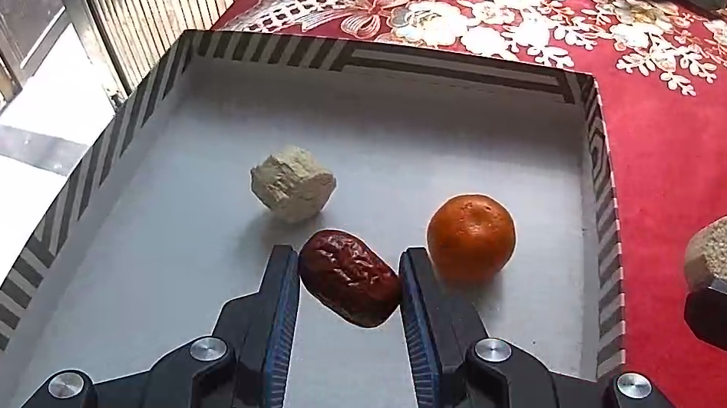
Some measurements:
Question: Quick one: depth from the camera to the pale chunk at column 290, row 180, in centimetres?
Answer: 18.8 cm.

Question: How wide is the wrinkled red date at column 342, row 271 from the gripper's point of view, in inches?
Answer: 0.7 in.

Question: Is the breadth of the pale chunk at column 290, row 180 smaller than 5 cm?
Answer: Yep.

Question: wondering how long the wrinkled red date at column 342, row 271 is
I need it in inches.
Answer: 1.1 in.

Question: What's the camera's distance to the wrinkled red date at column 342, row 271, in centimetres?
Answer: 11.2 cm.

